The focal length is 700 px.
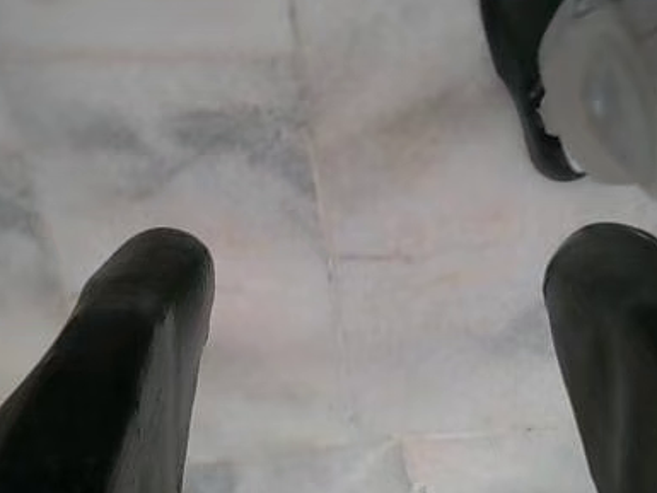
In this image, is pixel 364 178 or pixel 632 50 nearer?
pixel 632 50

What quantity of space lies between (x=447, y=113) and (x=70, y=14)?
32.5 centimetres

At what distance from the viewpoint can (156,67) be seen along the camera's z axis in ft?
1.889

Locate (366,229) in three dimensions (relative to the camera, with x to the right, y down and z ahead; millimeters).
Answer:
(32, -15, 597)

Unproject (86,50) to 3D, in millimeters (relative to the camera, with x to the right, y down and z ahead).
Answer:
(-205, -166, 581)

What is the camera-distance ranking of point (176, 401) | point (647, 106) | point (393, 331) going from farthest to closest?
point (393, 331) → point (647, 106) → point (176, 401)

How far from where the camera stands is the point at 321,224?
1.969 ft

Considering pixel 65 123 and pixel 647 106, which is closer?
pixel 647 106

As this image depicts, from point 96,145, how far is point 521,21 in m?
0.366

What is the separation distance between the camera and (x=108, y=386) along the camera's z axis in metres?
0.066

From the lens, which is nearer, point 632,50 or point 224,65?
point 632,50

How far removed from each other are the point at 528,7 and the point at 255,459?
0.476 meters

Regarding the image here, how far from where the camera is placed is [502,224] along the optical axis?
580 millimetres

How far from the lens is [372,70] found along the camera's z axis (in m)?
0.559

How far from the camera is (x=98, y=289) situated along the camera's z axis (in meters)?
0.083

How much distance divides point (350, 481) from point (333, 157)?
317 millimetres

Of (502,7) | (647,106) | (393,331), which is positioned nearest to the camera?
(647,106)

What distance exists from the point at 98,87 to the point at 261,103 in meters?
0.143

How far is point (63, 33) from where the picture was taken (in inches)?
22.83

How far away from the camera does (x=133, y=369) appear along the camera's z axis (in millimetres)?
68

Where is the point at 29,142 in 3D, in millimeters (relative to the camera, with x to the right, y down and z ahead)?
(-265, -92, 610)

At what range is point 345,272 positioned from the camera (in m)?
0.610
